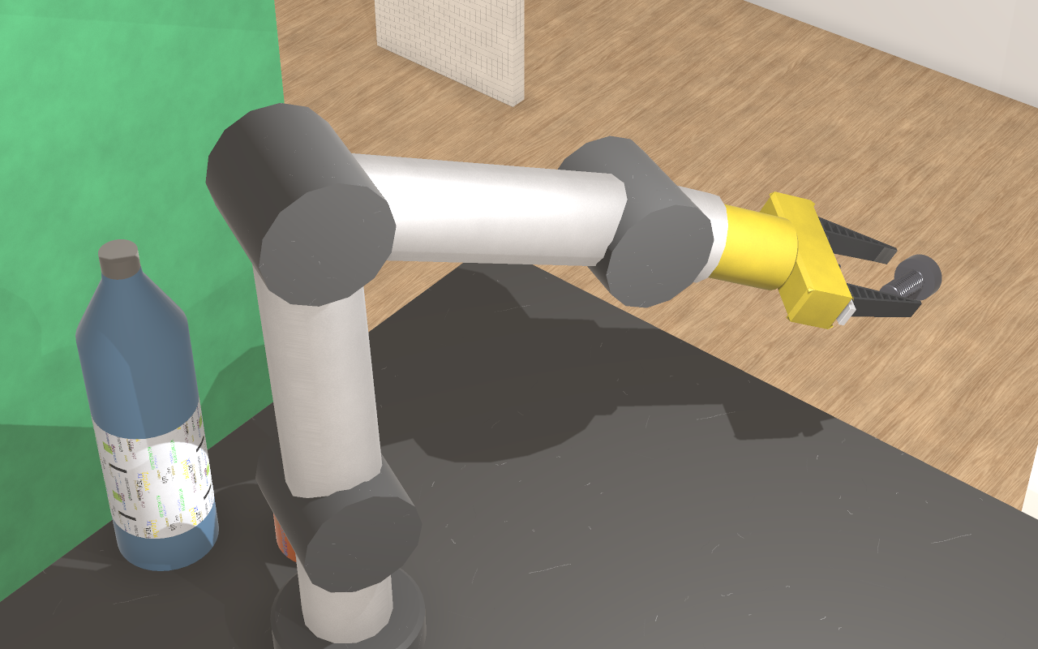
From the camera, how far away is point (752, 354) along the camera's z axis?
295.3cm

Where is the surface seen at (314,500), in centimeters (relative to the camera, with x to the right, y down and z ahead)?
(-15.1, 13.0, 137.1)

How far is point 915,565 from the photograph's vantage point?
1587mm

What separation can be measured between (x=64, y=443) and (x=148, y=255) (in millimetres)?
225

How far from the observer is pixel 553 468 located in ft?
5.50

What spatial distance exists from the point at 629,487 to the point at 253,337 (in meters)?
0.69

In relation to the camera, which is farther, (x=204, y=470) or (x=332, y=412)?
(x=204, y=470)

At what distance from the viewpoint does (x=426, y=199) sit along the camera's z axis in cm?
127.1

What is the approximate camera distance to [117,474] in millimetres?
1518

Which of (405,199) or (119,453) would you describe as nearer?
(405,199)

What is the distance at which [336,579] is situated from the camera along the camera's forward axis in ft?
4.59

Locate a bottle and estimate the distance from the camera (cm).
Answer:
(147, 415), 147.0 cm

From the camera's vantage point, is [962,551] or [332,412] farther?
[962,551]

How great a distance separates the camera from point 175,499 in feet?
5.04

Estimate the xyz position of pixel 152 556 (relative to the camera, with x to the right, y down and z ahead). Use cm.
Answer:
(-31.0, 19.7, 157.3)

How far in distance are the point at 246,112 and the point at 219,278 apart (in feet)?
0.66

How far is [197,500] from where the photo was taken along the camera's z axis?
5.105 feet

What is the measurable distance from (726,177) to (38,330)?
1680 millimetres
